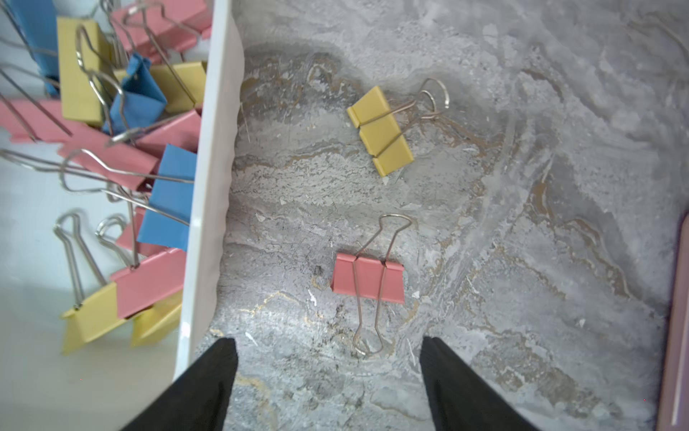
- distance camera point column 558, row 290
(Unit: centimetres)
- Approximately 19.6 cm.
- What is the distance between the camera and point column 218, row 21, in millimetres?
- Roughly 101 mm from the viewpoint.
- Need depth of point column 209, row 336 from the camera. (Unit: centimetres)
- Its depth is about 18.2 cm.
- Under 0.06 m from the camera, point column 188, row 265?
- No.
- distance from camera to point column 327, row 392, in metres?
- Approximately 0.191 m.
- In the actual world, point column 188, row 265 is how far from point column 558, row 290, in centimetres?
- Around 26.8 cm, point to point.
